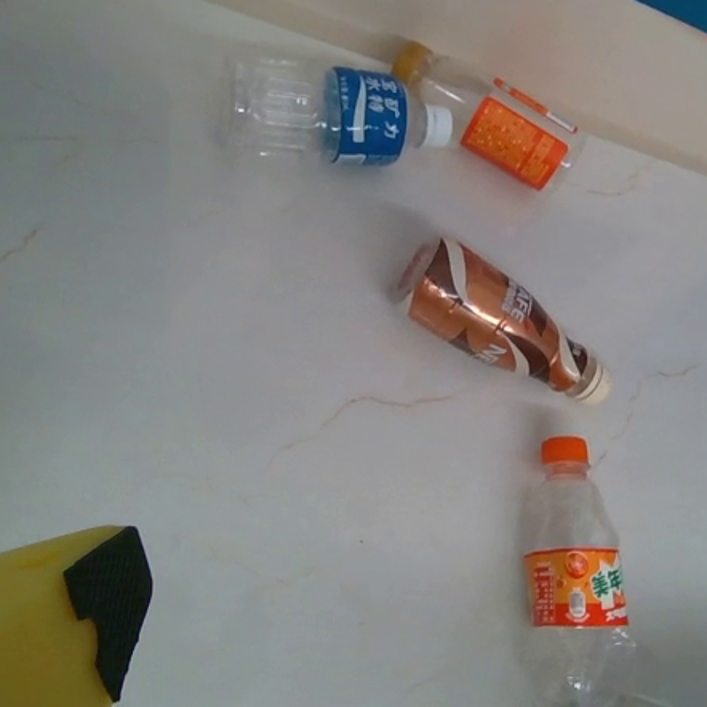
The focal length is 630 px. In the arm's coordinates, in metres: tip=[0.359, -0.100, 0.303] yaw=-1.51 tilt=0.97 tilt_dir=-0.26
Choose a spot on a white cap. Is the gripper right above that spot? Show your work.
White cap: pixel (437, 115)
Where the gripper would land: (235, 610)
Error right in the image ≈ 0.092 m
Error up in the image ≈ 0.328 m
Image right, in the arm's axes = (cos(yaw), sin(yaw)) = (cos(-1.51), sin(-1.51)) = (0.061, -0.998)
Image up, in the arm's axes = (-sin(yaw), cos(yaw)) = (0.998, 0.061)
Move = error right × image right + error up × image up = 0.092 × (0.061, -0.998) + 0.328 × (0.998, 0.061) = (0.333, -0.072) m
Target = tip + move = (0.359, -0.100) + (0.333, -0.072) = (0.692, -0.172) m
Distance to move = √(0.333² + (-0.072)²) = 0.341 m
Lined up (within 0.02 m)? 0.341 ≥ 0.02, so no
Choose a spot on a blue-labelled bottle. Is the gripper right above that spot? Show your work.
Blue-labelled bottle: pixel (298, 106)
Where the gripper would land: (235, 610)
Error right in the image ≈ -0.007 m (measured in the arm's xy plane; from this camera angle, the point appears right of the landing spot)
Error up in the image ≈ 0.297 m
Image right, in the arm's axes = (cos(yaw), sin(yaw)) = (cos(-1.51), sin(-1.51)) = (0.061, -0.998)
Image up, in the arm's axes = (-sin(yaw), cos(yaw)) = (0.998, 0.061)
Move = error right × image right + error up × image up = -0.007 × (0.061, -0.998) + 0.297 × (0.998, 0.061) = (0.296, 0.025) m
Target = tip + move = (0.359, -0.100) + (0.296, 0.025) = (0.655, -0.075) m
Distance to move = √(0.296² + 0.025²) = 0.297 m
Lined up (within 0.02 m)? 0.297 ≥ 0.02, so no
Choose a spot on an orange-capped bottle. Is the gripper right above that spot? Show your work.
Orange-capped bottle: pixel (501, 123)
Where the gripper would land: (235, 610)
Error right in the image ≈ 0.141 m
Error up in the image ≈ 0.332 m
Image right, in the arm's axes = (cos(yaw), sin(yaw)) = (cos(-1.51), sin(-1.51)) = (0.061, -0.998)
Image up, in the arm's axes = (-sin(yaw), cos(yaw)) = (0.998, 0.061)
Move = error right × image right + error up × image up = 0.141 × (0.061, -0.998) + 0.332 × (0.998, 0.061) = (0.340, -0.120) m
Target = tip + move = (0.359, -0.100) + (0.340, -0.120) = (0.699, -0.220) m
Distance to move = √(0.340² + (-0.120)²) = 0.361 m
Lined up (within 0.02 m)? 0.361 ≥ 0.02, so no
